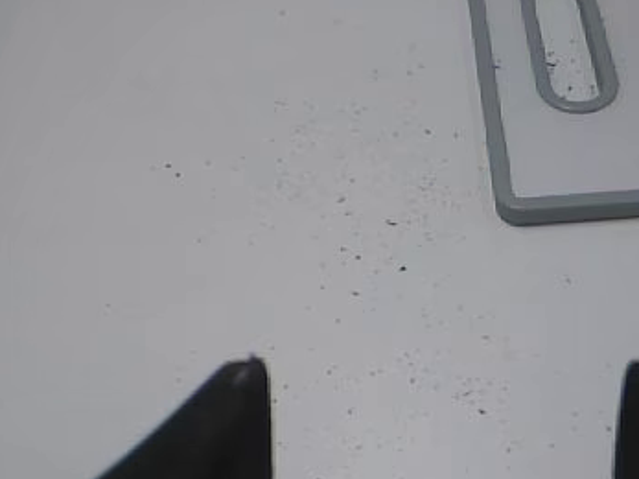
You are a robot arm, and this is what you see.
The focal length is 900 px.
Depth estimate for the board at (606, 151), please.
408 mm
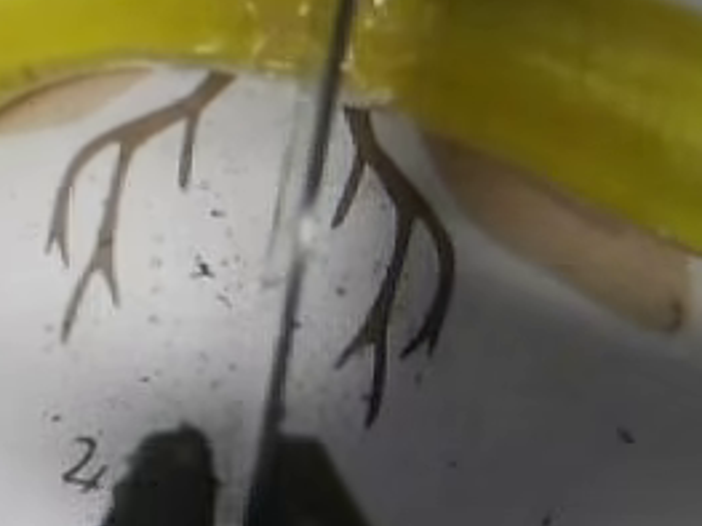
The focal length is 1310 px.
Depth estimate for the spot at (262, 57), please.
192 mm
